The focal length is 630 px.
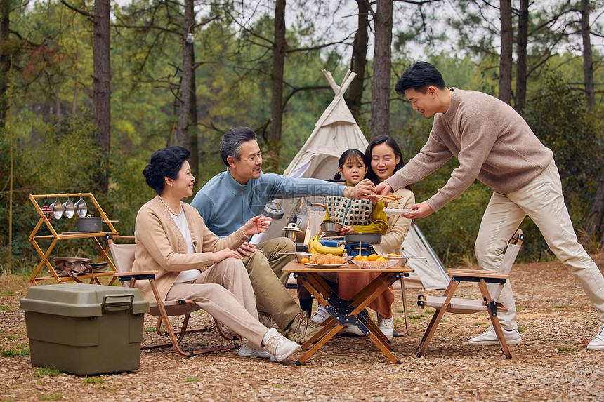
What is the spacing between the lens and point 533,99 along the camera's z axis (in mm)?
10422

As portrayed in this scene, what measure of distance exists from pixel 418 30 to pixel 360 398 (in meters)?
11.0

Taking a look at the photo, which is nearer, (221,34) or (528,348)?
(528,348)

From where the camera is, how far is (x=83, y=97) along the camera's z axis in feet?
89.2

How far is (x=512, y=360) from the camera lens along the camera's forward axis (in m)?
3.46

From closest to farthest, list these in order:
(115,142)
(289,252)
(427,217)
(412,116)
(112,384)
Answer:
(112,384)
(289,252)
(427,217)
(412,116)
(115,142)

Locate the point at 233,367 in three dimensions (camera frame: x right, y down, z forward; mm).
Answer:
(-364, 885, 3324)

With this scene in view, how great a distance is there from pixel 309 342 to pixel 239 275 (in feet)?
1.78

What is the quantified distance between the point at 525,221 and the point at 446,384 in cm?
647

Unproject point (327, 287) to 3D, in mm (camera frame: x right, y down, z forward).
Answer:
(145, 490, 3545)

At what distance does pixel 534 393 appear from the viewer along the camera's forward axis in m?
2.79

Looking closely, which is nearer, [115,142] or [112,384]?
[112,384]

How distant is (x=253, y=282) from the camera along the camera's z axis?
3699 mm

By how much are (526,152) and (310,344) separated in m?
1.67

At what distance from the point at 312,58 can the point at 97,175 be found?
5.70m

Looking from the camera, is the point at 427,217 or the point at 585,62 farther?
the point at 585,62

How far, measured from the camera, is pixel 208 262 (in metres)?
3.56

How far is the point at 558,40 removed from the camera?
13812mm

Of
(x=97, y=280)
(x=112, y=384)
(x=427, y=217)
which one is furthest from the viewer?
(x=427, y=217)

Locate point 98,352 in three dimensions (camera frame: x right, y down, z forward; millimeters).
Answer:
(-994, 742, 3059)

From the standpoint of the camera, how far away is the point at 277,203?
5090mm

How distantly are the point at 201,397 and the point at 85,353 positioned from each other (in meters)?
0.68

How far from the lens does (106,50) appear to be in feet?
32.8
